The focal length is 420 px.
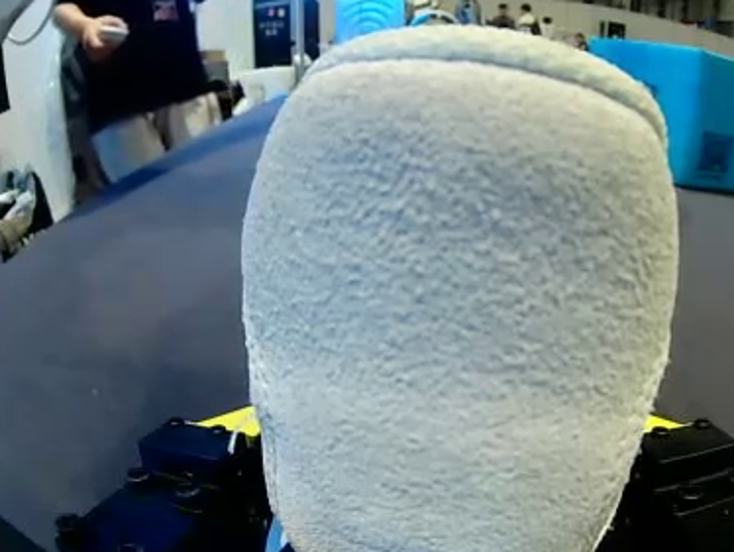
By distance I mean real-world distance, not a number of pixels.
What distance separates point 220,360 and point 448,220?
159 mm

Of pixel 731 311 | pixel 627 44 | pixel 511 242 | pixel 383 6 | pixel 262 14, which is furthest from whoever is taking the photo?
pixel 262 14

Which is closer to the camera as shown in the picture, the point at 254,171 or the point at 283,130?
the point at 283,130

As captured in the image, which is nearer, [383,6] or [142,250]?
[142,250]

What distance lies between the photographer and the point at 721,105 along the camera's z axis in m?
0.256

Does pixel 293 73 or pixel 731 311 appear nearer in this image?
pixel 731 311

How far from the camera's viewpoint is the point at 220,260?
0.257 m

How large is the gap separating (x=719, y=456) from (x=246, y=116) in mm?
796

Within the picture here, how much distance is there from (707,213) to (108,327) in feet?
1.479

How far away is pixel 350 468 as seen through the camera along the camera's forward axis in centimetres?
5.3

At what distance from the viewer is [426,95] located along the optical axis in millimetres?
46

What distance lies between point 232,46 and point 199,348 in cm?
436.6

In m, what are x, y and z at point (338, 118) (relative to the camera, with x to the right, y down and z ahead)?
(-0.004, -0.020, 0.050)

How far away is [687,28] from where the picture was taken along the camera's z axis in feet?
12.621

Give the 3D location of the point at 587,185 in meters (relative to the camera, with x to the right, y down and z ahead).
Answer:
(0.026, -0.011, 0.043)

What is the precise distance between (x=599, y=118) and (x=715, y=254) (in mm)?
267

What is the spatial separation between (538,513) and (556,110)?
0.054 meters

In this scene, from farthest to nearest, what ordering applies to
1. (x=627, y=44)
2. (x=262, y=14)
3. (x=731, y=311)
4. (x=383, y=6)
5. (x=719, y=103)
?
(x=262, y=14), (x=383, y=6), (x=627, y=44), (x=719, y=103), (x=731, y=311)

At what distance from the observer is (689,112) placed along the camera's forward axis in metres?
0.280

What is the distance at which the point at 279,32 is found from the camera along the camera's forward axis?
12.734 ft

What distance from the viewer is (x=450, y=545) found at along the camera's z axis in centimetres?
4.8

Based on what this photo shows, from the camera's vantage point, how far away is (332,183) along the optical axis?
50 mm

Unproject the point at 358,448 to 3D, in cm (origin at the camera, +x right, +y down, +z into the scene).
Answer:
(-0.2, 2.3, 5.2)
